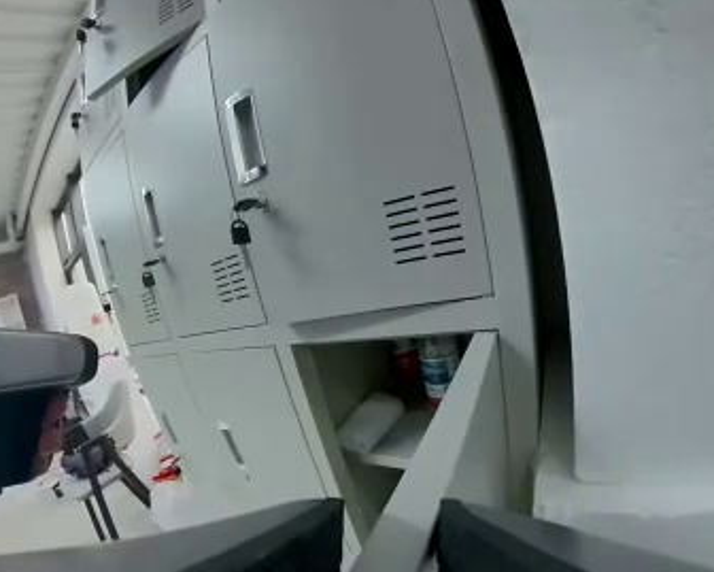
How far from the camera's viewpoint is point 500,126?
24.4 cm

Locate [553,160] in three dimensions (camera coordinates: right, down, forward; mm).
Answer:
(129, -89, 190)

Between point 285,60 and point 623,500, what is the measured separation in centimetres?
54.6

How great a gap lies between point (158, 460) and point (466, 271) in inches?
68.93

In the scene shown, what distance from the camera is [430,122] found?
0.886 feet

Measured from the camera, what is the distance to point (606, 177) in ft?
0.564

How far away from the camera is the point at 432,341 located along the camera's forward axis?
49.5cm

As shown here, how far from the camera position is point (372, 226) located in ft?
1.027

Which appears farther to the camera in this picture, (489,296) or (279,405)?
(279,405)

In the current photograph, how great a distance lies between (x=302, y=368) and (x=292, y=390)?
41 mm

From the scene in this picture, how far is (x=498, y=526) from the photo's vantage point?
0.068 meters

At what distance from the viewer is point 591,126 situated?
0.559 ft

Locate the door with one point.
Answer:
(430, 445)

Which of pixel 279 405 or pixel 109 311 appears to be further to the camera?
pixel 109 311

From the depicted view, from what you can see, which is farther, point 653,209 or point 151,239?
point 151,239

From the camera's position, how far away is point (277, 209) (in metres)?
0.361

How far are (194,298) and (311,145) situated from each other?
0.335 m

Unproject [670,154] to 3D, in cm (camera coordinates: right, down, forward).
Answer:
(19.2, -9.3, 14.5)
